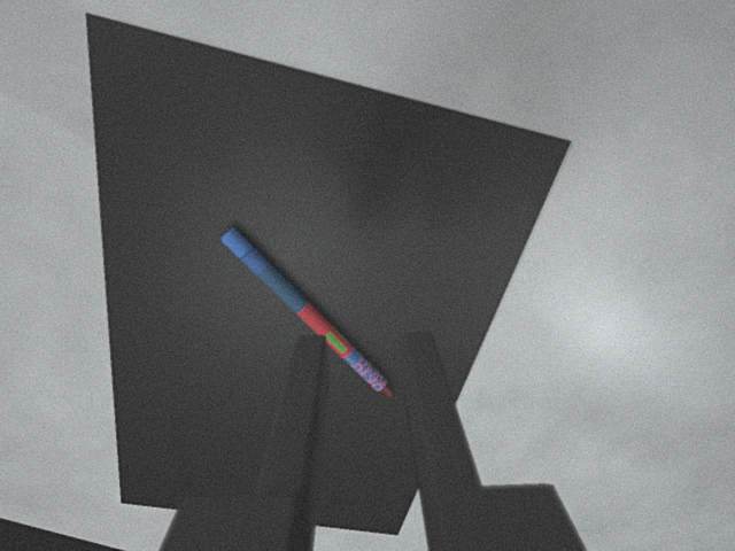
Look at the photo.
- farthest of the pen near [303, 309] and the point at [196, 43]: The pen near [303, 309]
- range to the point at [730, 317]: 212 millimeters
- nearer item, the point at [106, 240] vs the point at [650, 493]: The point at [106, 240]
